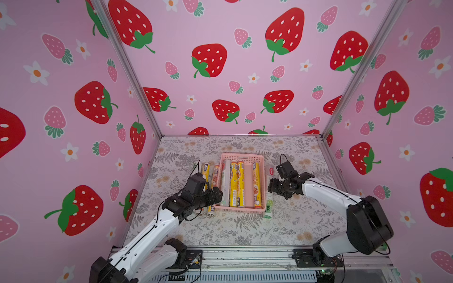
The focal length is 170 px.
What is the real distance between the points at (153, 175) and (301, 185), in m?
0.83
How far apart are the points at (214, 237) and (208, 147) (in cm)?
56.6
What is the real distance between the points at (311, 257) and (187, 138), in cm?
98.8
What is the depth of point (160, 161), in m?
1.09
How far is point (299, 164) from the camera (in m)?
1.09
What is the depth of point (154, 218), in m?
0.51
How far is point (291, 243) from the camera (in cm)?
79.6
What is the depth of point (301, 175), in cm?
66.3
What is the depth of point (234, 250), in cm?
78.6
